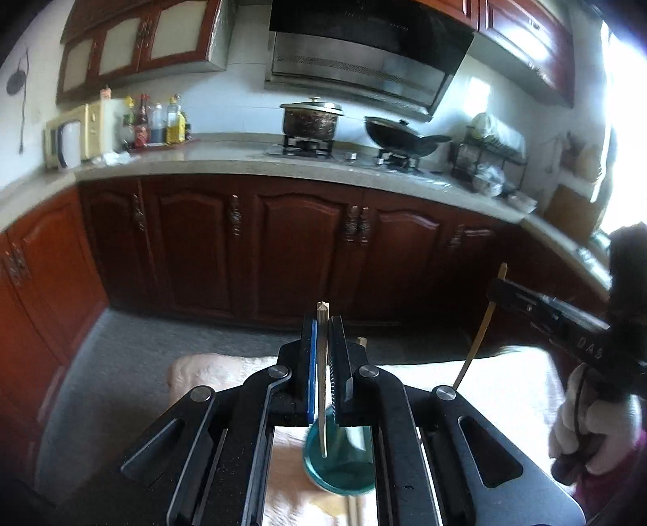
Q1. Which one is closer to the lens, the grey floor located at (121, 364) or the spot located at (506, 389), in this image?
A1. spot located at (506, 389)

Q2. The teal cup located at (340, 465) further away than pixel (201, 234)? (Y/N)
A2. N

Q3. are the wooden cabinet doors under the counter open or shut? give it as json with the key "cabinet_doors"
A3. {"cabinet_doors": "shut"}

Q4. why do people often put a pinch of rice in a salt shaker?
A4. the rice soaks up moisture so the salt doesn't clump.

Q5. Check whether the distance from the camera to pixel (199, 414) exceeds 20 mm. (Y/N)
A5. Y

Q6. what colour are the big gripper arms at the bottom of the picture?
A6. the gripper arms are black.

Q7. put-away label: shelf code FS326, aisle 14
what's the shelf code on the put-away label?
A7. the shelf code is FS326.

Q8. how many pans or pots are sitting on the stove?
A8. two of them

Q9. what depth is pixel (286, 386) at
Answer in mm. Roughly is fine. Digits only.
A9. 70

